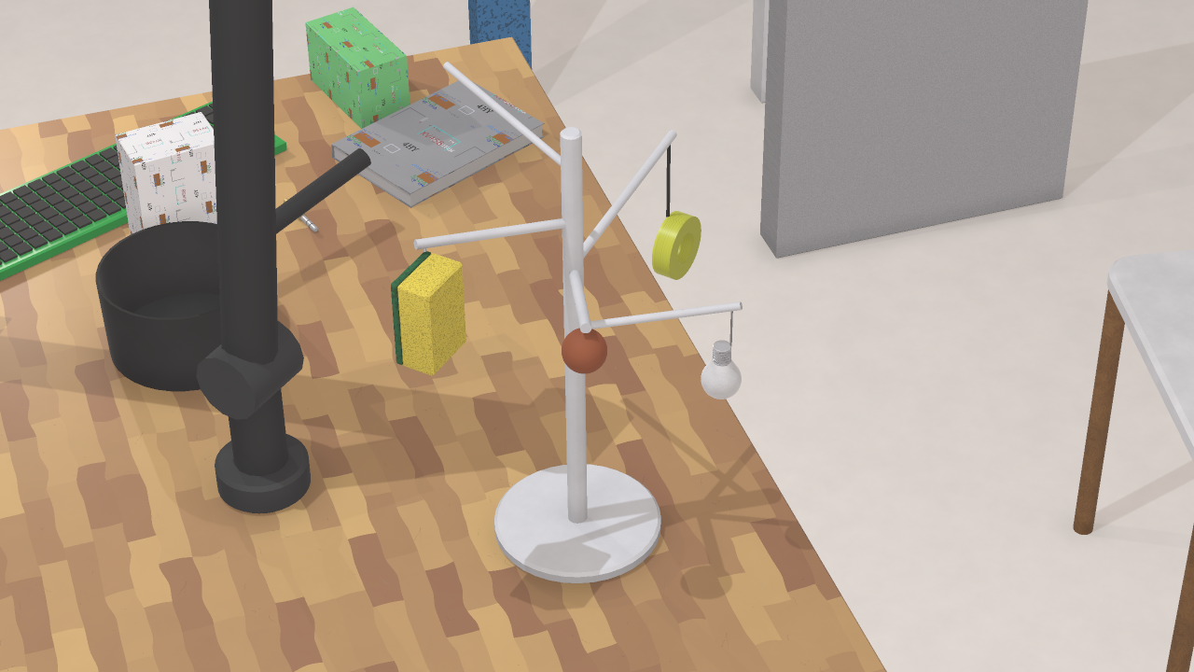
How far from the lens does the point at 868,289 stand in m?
3.991

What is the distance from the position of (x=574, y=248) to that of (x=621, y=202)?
0.092 m

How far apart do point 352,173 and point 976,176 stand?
1.659 m

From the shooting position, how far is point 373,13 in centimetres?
467.1

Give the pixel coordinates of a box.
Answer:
(357, 66)

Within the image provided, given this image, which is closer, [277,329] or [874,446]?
[277,329]

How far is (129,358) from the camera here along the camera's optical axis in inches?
101.05

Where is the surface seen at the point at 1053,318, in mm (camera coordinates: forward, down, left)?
(3928, -27, -715)

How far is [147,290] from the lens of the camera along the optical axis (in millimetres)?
2675

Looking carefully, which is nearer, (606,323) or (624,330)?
(606,323)

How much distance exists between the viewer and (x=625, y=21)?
15.231ft

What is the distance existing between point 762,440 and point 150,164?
1.353 meters

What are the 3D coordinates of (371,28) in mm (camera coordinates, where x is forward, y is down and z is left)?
(2975, -365, 267)

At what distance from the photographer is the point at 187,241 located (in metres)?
2.658

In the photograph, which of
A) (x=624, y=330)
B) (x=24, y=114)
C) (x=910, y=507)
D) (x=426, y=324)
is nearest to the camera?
(x=426, y=324)

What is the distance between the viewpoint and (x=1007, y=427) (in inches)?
146.59

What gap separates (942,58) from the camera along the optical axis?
3.918 meters

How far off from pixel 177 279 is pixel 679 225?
0.619 metres
